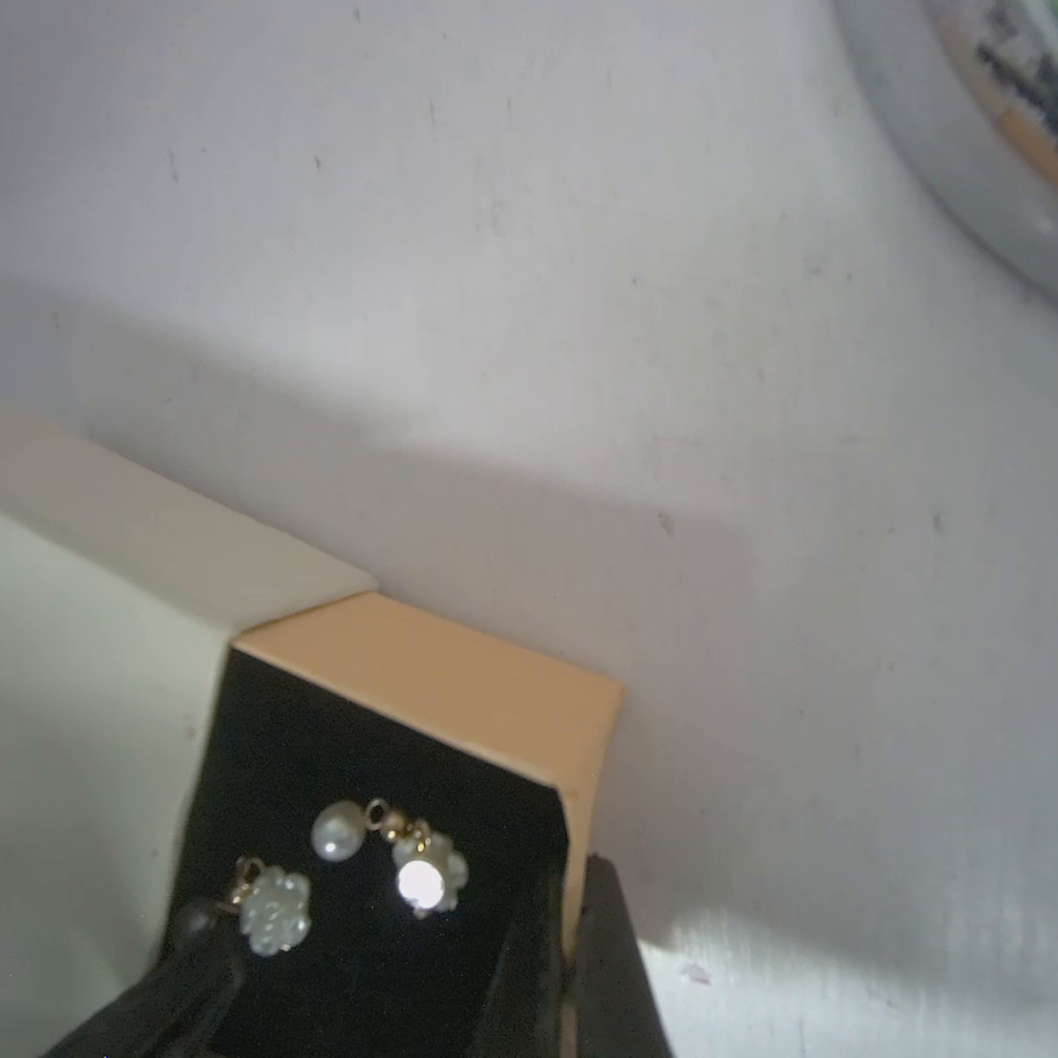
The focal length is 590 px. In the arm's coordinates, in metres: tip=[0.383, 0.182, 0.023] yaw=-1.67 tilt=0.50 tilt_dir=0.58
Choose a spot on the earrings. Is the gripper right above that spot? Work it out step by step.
Earrings: at (421, 879)
Where the gripper would land: (559, 841)
Error right in the picture ≈ -0.017 m
Error up in the picture ≈ 0.001 m
Picture right, in the arm's axes = (cos(yaw), sin(yaw)) = (cos(-1.67), sin(-1.67)) = (-0.099, -0.995)
Picture up, in the arm's axes = (-sin(yaw), cos(yaw)) = (0.995, -0.099)
Move = error right * picture right + error up * picture up = -0.017 * (-0.099, -0.995) + 0.001 * (0.995, -0.099) = (0.003, 0.017) m
Goal = tip + move = (0.383, 0.182) + (0.003, 0.017) = (0.386, 0.199) m
Distance to move = sqrt(0.003^2 + 0.017^2) = 0.017 m
Lined up (within 0.02 m)? 0.017 < 0.02, so yes
